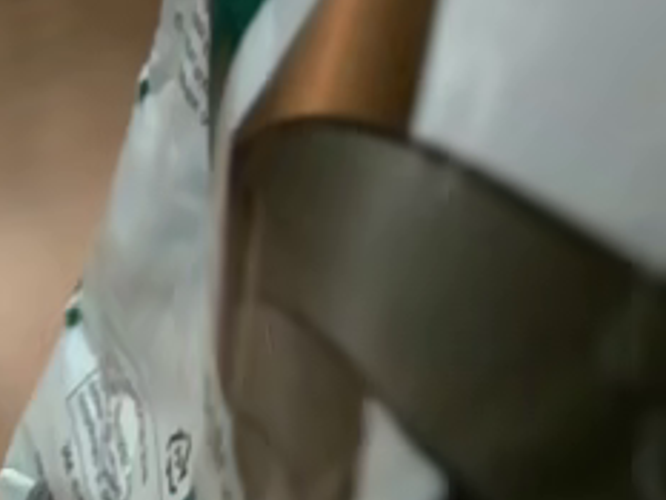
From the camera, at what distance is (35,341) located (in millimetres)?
389

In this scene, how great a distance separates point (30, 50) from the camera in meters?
0.457

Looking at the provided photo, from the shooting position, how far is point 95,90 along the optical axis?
45.5 cm

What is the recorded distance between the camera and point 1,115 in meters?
0.436

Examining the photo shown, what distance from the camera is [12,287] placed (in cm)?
39.7

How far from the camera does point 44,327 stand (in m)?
0.393
